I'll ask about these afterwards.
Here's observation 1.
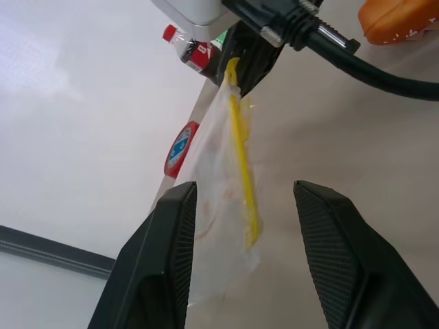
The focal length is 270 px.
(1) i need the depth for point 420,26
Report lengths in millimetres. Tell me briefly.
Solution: 193 mm.
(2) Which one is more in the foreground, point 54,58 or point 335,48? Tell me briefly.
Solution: Point 335,48 is closest.
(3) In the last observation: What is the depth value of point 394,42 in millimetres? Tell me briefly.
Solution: Maybe 208 mm.
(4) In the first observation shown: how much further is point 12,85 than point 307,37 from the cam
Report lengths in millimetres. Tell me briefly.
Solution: Something like 562 mm.
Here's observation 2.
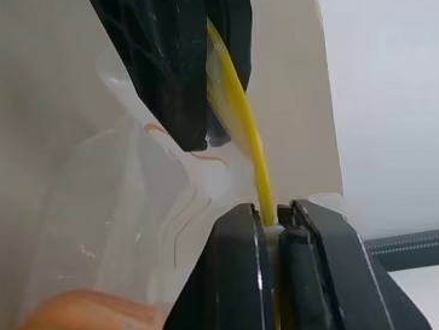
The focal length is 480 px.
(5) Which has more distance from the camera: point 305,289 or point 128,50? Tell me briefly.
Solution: Point 128,50, it's more distant.
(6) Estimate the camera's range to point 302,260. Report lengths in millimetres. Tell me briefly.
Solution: It's 72 mm away.
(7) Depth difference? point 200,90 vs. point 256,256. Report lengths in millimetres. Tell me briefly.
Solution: By about 34 mm.
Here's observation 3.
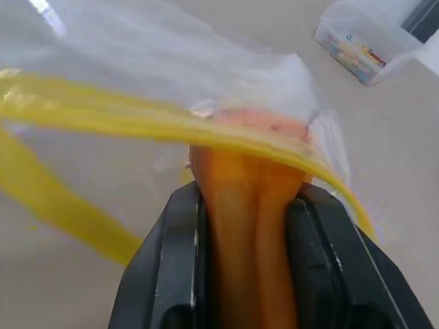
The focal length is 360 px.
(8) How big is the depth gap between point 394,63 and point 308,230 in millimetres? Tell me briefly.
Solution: It's 352 mm deeper.
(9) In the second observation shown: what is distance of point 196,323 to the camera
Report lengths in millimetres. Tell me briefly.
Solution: 63 mm, roughly.
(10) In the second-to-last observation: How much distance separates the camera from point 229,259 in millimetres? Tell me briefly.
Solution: Somewhere near 69 mm.
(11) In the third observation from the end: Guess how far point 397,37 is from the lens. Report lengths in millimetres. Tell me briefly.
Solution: 203 mm or so.
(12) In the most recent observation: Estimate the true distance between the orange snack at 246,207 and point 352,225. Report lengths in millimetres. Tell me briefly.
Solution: About 21 mm apart.
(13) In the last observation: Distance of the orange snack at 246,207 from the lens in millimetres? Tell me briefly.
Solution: It's about 73 mm away.
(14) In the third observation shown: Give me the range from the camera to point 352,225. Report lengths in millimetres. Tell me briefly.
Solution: Roughly 70 mm from the viewpoint.
